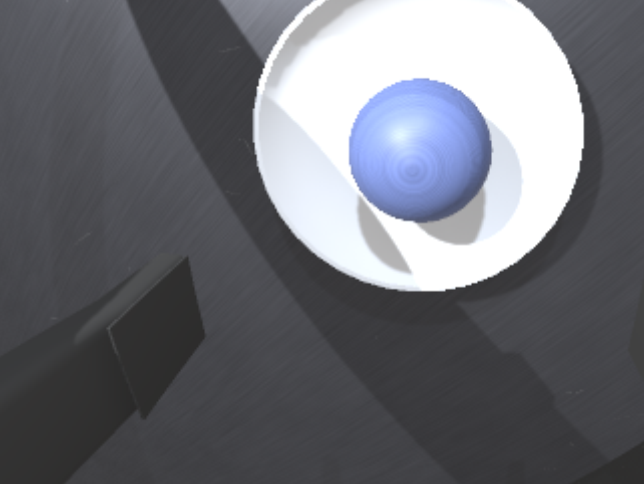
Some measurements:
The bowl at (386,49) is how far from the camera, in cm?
23.0 cm
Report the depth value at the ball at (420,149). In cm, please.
18.2 cm
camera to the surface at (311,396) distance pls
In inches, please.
13.7 in
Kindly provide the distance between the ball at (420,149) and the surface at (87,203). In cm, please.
27.0 cm
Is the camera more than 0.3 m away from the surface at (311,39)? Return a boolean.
False
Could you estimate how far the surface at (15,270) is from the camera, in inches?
16.0 in
